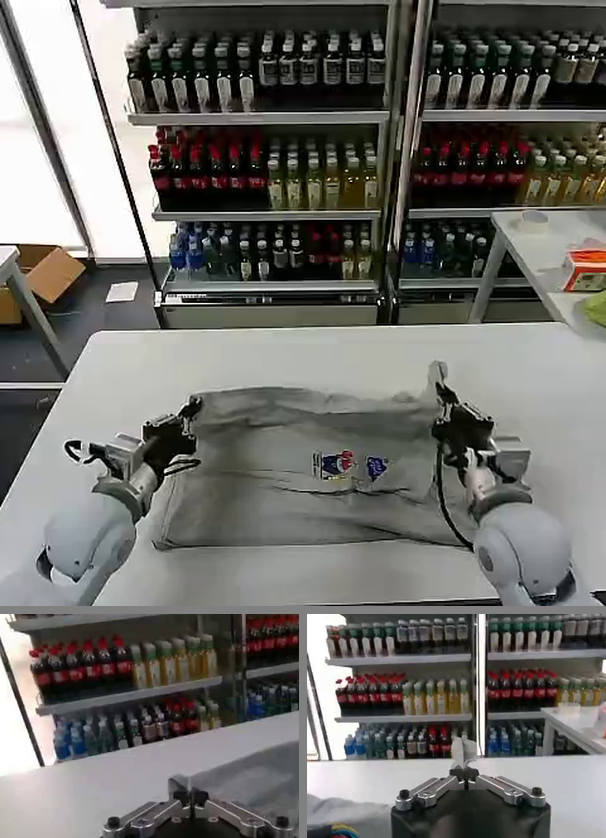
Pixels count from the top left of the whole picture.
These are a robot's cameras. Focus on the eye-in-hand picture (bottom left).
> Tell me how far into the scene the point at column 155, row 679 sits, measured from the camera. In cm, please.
Somewhere near 123.4cm.
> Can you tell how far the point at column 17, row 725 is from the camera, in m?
I'd estimate 1.833m.
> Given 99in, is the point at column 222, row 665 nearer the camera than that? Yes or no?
yes
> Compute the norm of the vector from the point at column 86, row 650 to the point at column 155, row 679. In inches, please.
About 13.1in.
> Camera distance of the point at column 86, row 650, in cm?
Maybe 117.6cm.
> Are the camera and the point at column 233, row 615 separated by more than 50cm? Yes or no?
yes
